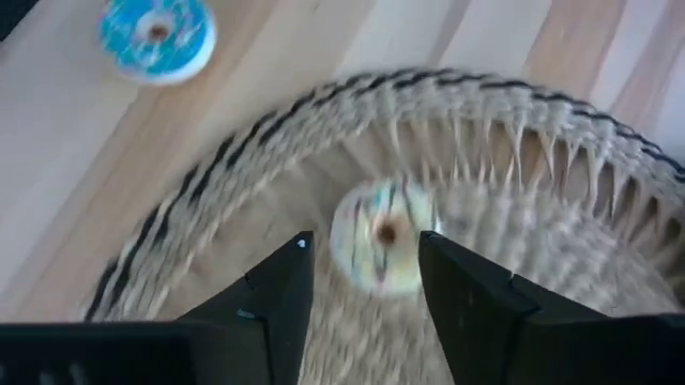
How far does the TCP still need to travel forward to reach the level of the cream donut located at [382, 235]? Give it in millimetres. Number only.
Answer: 33
